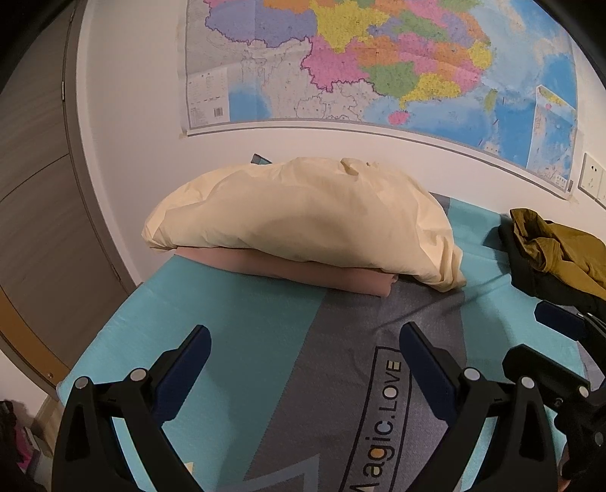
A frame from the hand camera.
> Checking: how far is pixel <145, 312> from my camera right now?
22.1 cm
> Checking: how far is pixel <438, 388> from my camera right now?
6.7 cm
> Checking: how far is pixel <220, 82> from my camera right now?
38.0 cm
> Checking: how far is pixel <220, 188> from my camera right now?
31.7 cm
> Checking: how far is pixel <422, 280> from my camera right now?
22.6 cm
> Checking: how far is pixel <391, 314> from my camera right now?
22.1 cm
